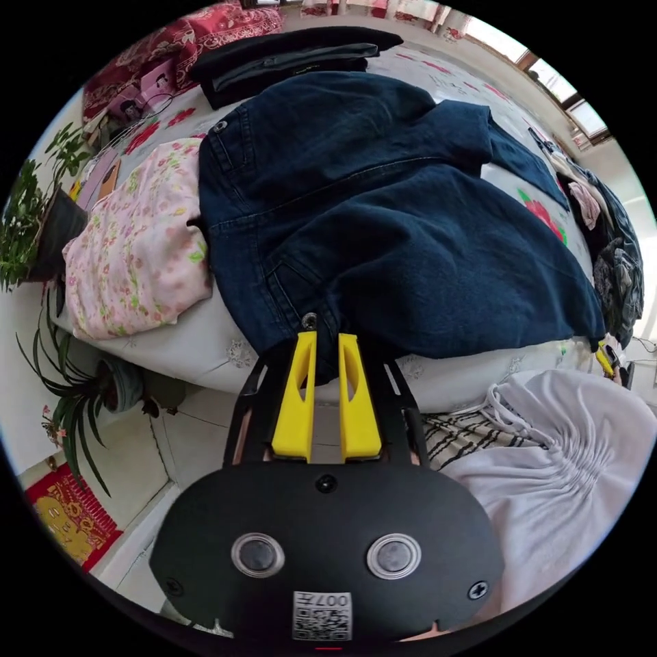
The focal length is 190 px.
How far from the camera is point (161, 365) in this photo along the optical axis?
0.258 meters

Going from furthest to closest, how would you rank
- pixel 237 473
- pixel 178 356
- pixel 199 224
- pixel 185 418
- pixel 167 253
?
pixel 185 418 → pixel 178 356 → pixel 199 224 → pixel 167 253 → pixel 237 473

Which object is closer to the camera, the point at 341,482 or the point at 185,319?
the point at 341,482

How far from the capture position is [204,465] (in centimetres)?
112.4

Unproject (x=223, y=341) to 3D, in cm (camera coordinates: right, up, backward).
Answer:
(-15.3, -1.1, -24.9)

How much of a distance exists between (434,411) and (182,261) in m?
0.444

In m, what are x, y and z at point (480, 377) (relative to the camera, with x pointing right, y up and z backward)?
(0.248, -0.072, -0.255)

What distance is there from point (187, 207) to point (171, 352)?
0.220m

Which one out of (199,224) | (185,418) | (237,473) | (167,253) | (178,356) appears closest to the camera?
(237,473)

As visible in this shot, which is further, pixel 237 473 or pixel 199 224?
pixel 199 224

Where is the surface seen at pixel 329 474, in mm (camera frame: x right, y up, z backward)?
(0, -42, -49)

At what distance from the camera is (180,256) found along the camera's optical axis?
19.4 cm

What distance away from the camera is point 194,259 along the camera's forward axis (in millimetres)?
207

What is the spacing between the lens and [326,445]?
1290 millimetres

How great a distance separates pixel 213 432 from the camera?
1242 millimetres

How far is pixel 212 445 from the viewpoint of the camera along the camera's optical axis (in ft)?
3.943

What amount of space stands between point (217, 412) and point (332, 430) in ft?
2.944

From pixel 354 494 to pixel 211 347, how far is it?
276 mm

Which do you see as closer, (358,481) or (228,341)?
(358,481)

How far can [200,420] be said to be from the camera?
1.266m

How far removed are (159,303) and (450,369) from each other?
426mm

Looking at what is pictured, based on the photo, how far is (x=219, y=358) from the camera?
25.2cm

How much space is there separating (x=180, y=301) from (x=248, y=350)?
118mm
